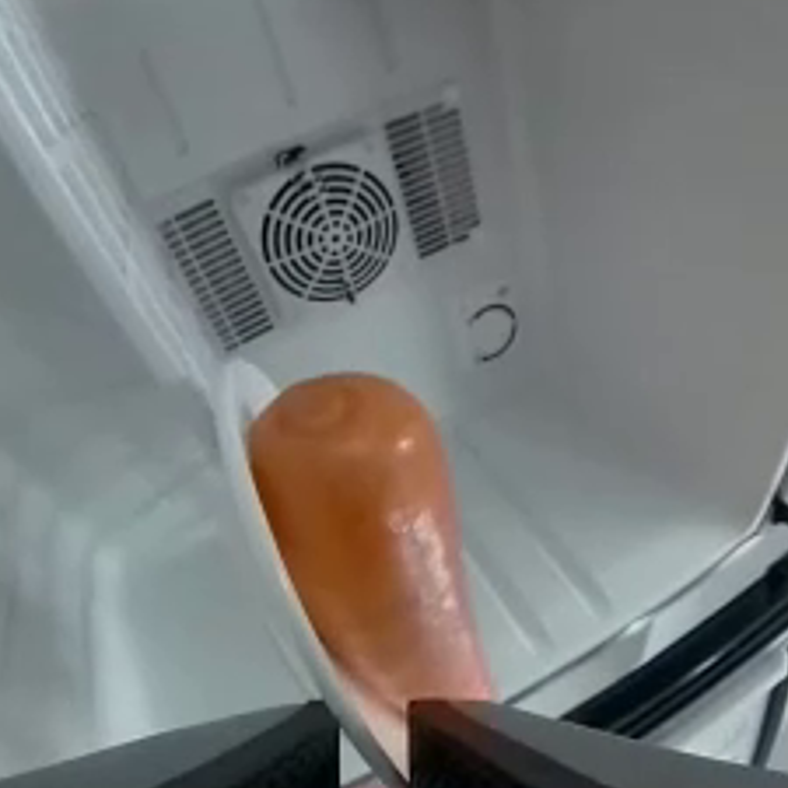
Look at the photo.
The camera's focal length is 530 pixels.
the fan vent at pixel (327,225) physical width: 0.084m
